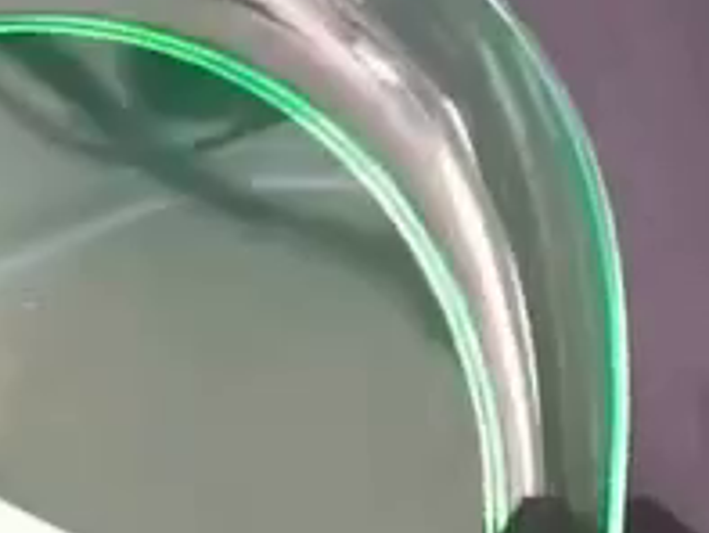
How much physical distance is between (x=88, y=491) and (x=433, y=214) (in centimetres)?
4.9

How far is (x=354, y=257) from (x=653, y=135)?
0.04 m

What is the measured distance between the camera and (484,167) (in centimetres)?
13.2

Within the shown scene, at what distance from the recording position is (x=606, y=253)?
129 mm

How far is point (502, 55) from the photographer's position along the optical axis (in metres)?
0.13

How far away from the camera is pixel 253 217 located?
0.14m

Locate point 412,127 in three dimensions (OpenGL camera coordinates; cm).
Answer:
(0.7, 1.5, -13.4)

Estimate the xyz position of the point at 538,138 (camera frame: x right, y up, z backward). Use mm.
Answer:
(21, 14, -132)

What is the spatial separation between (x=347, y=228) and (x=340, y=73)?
0.058 ft

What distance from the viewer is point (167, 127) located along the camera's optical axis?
139mm

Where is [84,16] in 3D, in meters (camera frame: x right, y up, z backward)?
(-0.031, 0.029, -0.143)

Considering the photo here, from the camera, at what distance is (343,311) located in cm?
13.2

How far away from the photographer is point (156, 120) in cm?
14.0

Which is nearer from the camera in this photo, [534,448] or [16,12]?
[534,448]

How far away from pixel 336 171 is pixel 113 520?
0.05 meters

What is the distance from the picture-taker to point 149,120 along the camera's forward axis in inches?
5.51

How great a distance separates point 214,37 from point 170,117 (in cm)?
1.0

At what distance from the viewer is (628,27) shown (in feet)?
0.46
